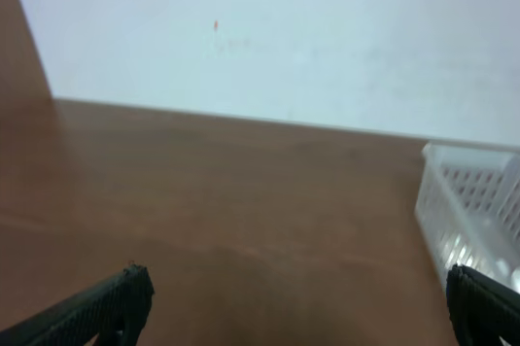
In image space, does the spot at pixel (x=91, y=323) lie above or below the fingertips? Below.
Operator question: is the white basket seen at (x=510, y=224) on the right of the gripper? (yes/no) Yes.
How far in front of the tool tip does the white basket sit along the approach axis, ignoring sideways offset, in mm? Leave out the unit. 241
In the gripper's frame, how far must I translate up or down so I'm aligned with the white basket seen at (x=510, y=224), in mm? down 150
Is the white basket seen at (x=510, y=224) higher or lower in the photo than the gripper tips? Higher.
